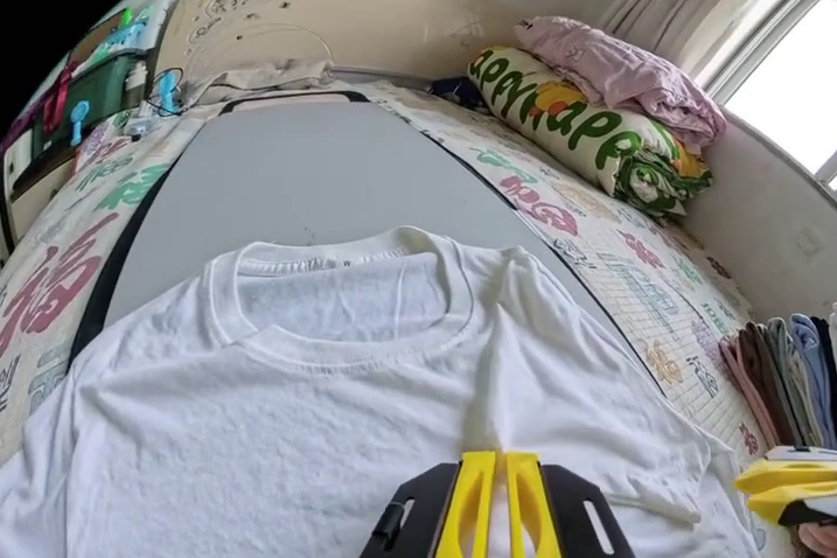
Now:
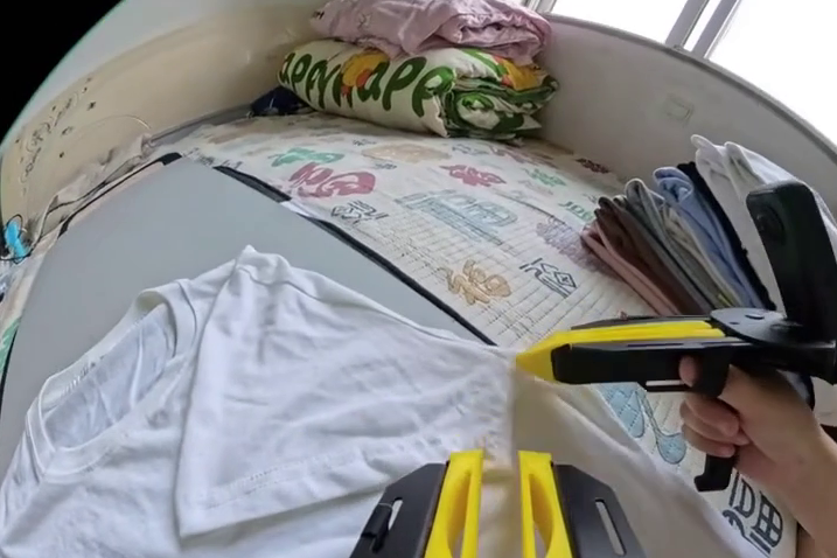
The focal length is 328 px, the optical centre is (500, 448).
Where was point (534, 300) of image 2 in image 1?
[695, 393]
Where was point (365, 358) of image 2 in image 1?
[617, 400]
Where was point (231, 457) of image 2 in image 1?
[521, 435]
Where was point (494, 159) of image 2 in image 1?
[650, 236]
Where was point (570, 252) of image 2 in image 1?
[712, 357]
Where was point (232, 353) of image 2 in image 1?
[514, 341]
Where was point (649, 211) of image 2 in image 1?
[780, 348]
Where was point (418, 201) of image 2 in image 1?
[613, 263]
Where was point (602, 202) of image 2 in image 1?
[747, 324]
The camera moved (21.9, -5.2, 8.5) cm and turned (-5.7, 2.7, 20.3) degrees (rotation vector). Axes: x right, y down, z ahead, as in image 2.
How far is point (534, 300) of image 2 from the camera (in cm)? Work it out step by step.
Same point in image 1: (695, 393)
Lens distortion: too large to triangulate
Depth by eye ≈ 45.3 cm
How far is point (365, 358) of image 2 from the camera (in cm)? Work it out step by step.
Same point in image 1: (617, 400)
Lens distortion: too large to triangulate
Depth by eye ≈ 29.5 cm
